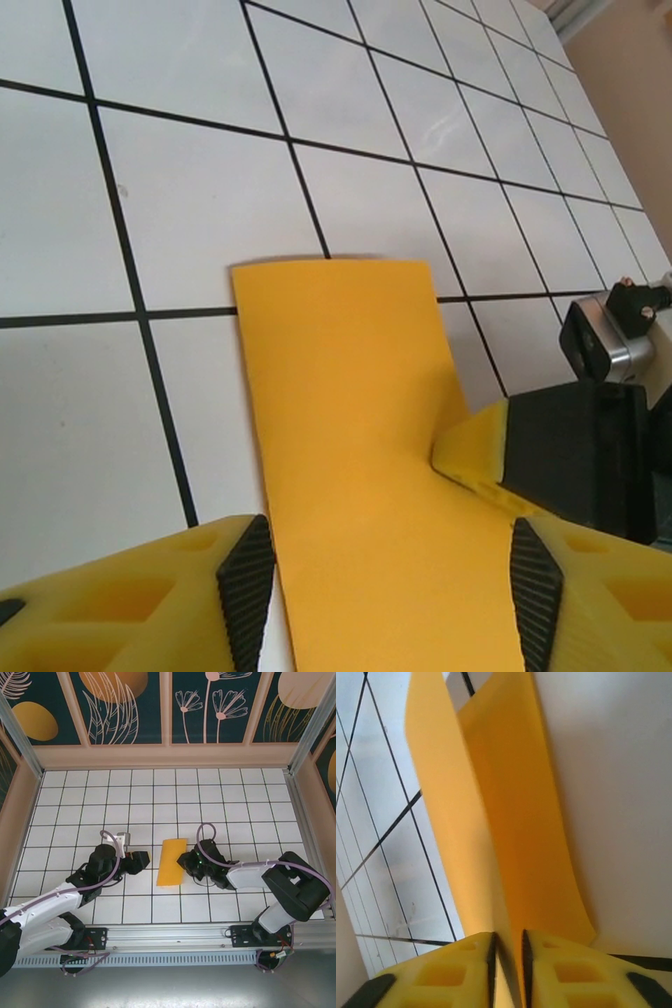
Projected onto the approach axis, the distance from the fingertips to the paper near (x=358, y=462) comes to 12.1 cm.
Lining my fingers up with the paper near (x=358, y=462) takes a sideways move of 1.3 cm left.
